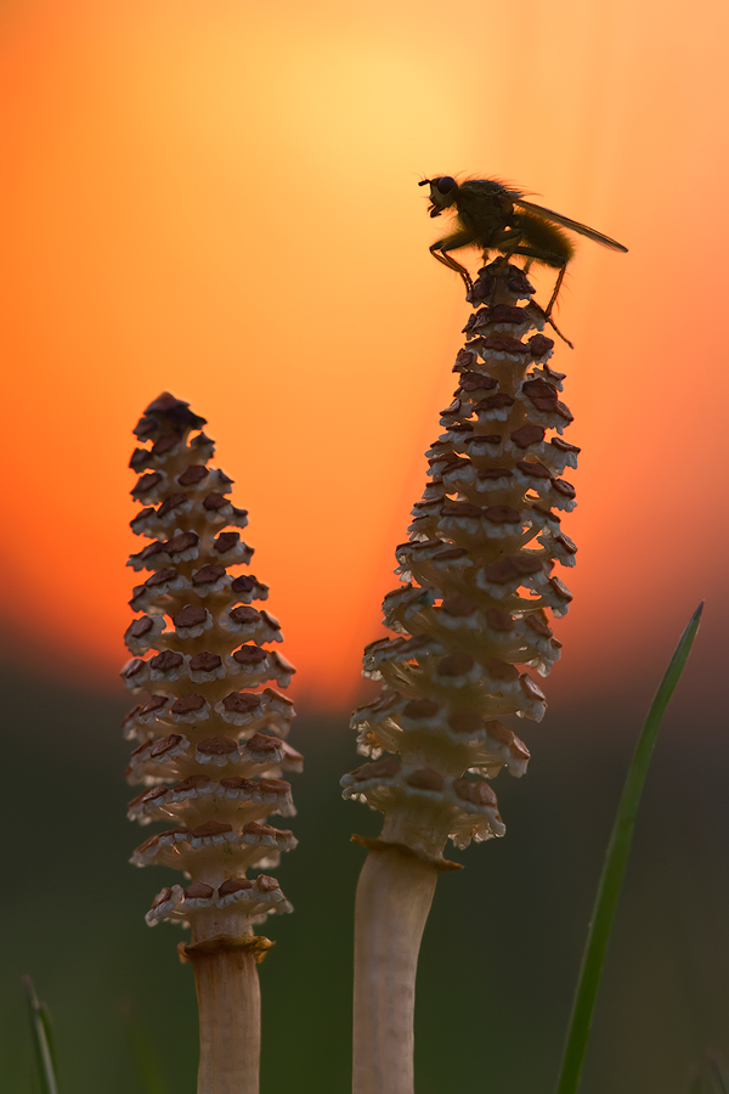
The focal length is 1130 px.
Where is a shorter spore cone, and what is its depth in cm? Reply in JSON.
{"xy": [204, 689], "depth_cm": 5.0}
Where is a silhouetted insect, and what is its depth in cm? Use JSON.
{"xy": [506, 226], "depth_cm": 5.4}
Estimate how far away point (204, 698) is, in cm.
5.0
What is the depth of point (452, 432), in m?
0.050
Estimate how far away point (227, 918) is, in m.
0.050
